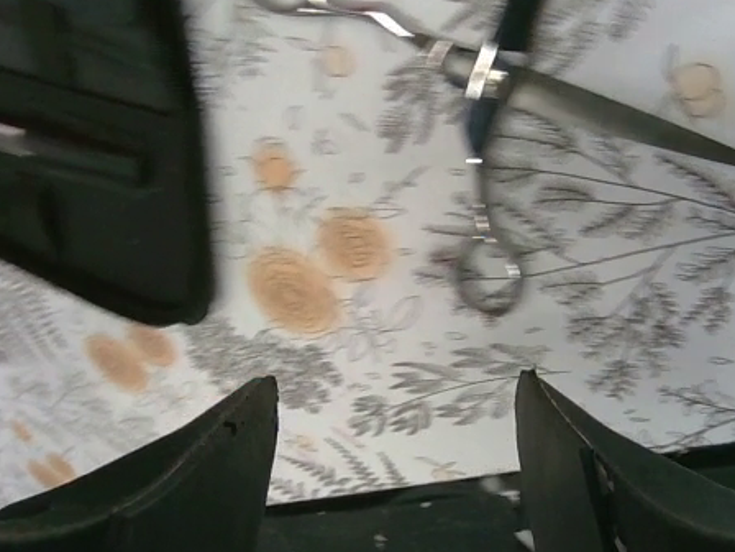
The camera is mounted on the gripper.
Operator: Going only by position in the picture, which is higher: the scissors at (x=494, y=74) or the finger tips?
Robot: the scissors at (x=494, y=74)
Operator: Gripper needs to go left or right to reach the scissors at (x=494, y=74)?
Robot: right
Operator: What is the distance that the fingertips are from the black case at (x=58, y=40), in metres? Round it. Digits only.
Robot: 0.18
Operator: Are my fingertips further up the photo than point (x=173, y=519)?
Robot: yes
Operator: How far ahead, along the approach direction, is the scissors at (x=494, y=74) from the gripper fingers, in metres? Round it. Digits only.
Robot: 0.08
